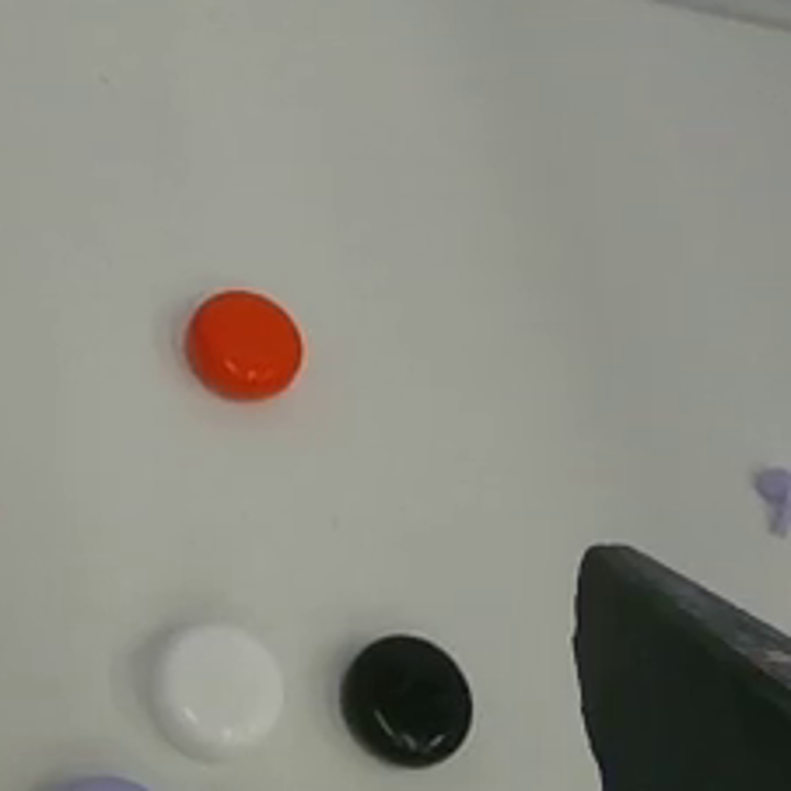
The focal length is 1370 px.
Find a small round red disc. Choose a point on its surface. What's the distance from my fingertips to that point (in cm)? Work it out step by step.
Where the fingertips would meet: pixel (174, 573), depth ≈ 14.9 cm
Small round red disc: pixel (239, 344), depth ≈ 55.7 cm
Ahead = object depth - fingertip depth = 55.7 - 14.9 = 40.8 cm
Right of the fingertips ≈ 2.0 cm
Down from the fingertips ≈ -4.0 cm
Distance = √(ahead² + right² + down²) = √(40.8² + 2.0² + (-4.0)²) = 41.0 cm
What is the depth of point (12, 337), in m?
0.545
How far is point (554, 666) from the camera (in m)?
0.541
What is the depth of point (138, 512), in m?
0.519
